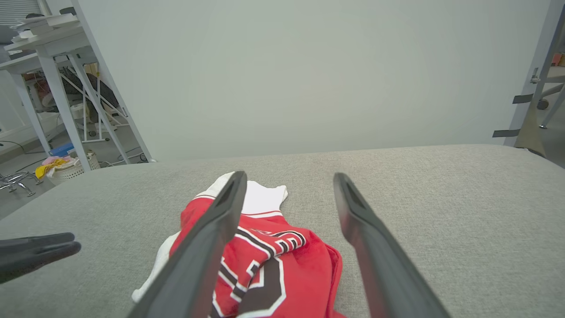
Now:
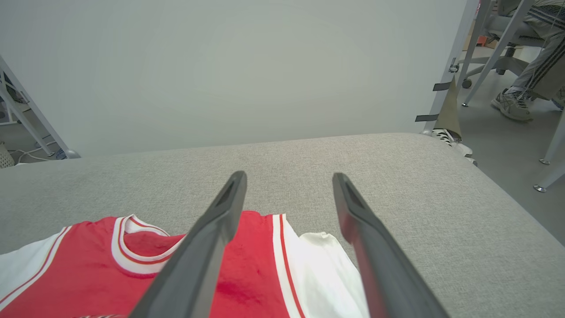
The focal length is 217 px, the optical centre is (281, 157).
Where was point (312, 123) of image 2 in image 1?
[376, 137]
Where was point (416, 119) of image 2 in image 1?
[494, 134]
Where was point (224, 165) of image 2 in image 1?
[300, 168]
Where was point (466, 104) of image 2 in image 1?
[544, 126]
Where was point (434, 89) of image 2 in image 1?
[514, 101]
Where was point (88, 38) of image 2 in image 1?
[182, 63]
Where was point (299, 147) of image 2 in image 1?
[372, 154]
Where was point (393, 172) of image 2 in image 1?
[484, 178]
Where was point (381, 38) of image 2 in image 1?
[453, 51]
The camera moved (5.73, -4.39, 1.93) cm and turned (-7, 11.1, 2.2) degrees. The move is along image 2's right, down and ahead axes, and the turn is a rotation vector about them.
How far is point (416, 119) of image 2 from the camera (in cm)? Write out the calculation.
In image 1: (494, 134)
Lens distortion: too large to triangulate
Estimated depth ≈ 63.9 cm
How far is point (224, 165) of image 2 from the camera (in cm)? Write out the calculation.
In image 1: (300, 168)
Lens distortion: small
Corrected for the turn = (300, 168) rotated by (7, -11.1, -2.2) degrees = (258, 141)
Disparity in x = 258 - 224 = 34 px
Pixels from centre = 258 - 281 = -23 px
Depth = (focal length × move right - pixels from centre × move ahead) / disparity = (217 × 5.73 - (-23) × 1.93) / 34 = (1243.41 - (-44.39)) / 34 = 1287.8 / 34 = 37.9 cm
